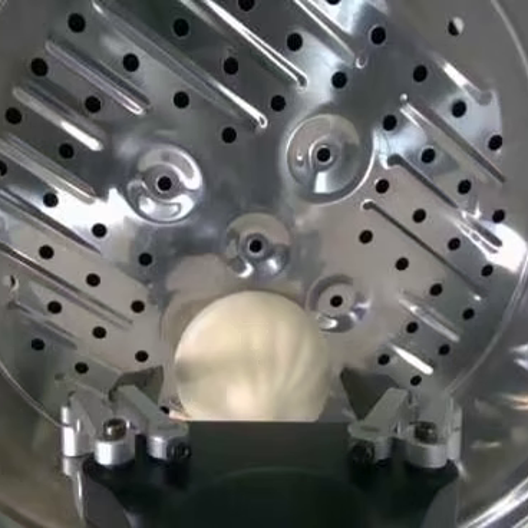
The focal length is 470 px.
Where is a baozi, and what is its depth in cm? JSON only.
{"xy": [253, 352], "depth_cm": 23.1}
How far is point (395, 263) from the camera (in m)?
0.24
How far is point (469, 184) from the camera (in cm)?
22.0
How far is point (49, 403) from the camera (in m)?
0.24
